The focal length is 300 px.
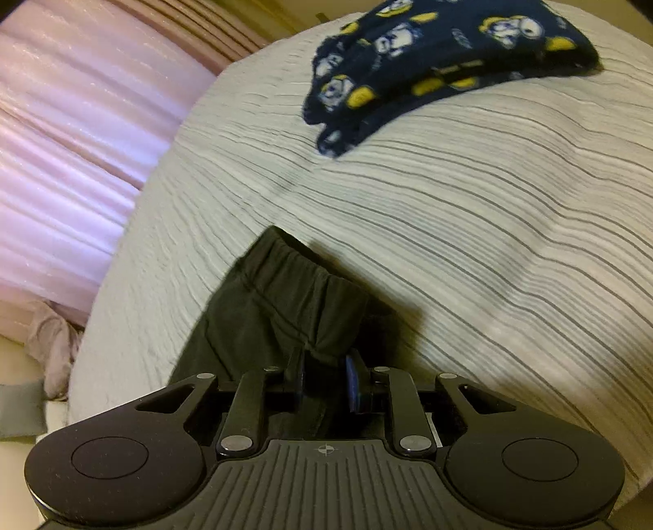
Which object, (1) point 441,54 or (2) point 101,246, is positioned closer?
(1) point 441,54

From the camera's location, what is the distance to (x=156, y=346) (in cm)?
48.2

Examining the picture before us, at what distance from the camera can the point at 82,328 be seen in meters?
1.497

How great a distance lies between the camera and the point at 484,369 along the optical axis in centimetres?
15.3

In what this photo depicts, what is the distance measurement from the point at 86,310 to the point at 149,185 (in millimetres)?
1132

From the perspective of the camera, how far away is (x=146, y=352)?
0.511 meters

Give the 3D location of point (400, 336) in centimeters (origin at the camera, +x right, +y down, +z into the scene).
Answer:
(4.8, 3.2, 19.3)

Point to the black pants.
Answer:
[278,302]

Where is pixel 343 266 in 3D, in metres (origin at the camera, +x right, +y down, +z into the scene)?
(0.014, -0.016, 0.248)

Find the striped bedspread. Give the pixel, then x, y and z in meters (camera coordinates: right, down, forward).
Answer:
(469, 228), at (0.093, -0.037, 0.180)

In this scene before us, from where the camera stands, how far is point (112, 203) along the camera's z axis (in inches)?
54.95

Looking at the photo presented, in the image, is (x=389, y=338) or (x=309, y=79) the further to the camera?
(x=309, y=79)

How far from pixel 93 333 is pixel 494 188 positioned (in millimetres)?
1351

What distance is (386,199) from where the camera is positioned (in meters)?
0.235

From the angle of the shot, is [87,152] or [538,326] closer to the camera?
[538,326]

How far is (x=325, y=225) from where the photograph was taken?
11.19 inches

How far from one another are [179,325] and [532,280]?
1.505 ft

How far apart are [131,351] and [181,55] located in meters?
1.575

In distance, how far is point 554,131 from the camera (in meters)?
0.153
